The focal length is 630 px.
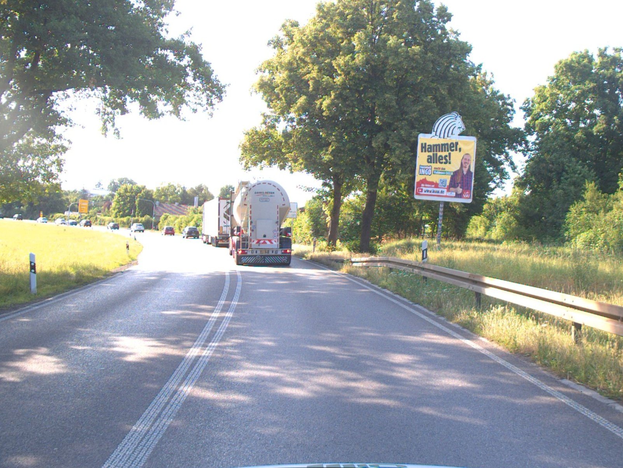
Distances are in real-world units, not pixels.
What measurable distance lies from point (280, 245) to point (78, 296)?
13661 millimetres

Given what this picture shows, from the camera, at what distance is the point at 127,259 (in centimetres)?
3193

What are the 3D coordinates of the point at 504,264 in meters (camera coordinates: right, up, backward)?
(4.64, -0.70, -15.07)

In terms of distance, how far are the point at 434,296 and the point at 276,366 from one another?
6634 mm

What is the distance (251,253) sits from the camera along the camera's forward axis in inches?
1098

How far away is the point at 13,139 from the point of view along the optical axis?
2225 centimetres

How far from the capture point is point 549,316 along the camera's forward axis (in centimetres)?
954

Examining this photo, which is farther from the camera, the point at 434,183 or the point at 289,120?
the point at 289,120

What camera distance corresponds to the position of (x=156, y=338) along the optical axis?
9.17 m

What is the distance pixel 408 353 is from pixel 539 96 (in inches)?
1941

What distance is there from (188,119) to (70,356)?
2239cm

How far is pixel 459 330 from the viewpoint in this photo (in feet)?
33.3

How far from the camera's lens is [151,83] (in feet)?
62.6

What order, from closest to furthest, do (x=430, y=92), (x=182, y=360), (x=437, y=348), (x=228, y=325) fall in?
(x=182, y=360) < (x=437, y=348) < (x=228, y=325) < (x=430, y=92)

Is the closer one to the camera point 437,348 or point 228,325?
point 437,348

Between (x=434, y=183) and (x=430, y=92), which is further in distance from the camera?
(x=430, y=92)

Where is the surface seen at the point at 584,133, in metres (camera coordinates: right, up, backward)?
(21.72, 7.61, -49.55)

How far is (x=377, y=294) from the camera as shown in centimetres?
1595

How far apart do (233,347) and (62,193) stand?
70.2ft

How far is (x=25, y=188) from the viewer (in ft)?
72.7

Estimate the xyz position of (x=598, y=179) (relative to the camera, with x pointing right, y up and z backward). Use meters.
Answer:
(23.13, 4.15, -50.23)

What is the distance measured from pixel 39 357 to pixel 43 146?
1745 centimetres

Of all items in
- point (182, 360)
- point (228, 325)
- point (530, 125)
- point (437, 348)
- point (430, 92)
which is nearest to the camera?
point (182, 360)
